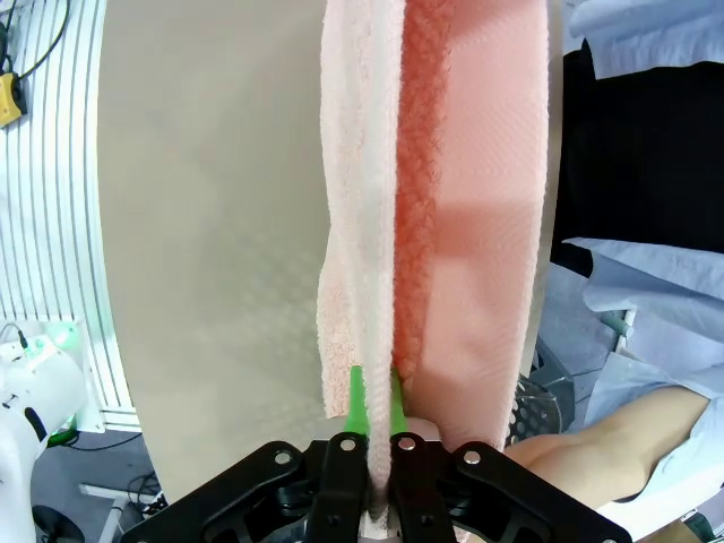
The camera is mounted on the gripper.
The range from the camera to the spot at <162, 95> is 0.396 m.
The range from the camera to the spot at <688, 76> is 0.296 m.
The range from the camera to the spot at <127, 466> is 1.593 m.
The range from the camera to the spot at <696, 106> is 0.291 m.
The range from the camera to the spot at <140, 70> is 0.382 m.
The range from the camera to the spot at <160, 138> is 0.410 m.
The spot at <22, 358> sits 0.530 m from the camera.
